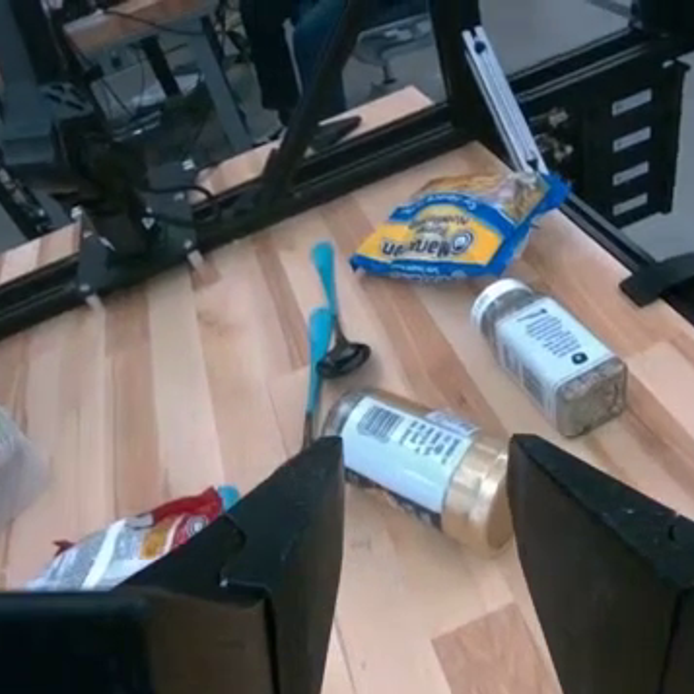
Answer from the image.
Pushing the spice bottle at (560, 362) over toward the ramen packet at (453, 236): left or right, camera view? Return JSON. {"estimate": "left"}
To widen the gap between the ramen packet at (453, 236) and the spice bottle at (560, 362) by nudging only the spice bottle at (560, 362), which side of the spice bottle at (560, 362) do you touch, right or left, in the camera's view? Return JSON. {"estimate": "left"}
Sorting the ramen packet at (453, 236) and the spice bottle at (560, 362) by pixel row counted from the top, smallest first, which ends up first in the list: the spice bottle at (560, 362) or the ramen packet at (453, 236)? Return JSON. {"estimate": "the ramen packet"}
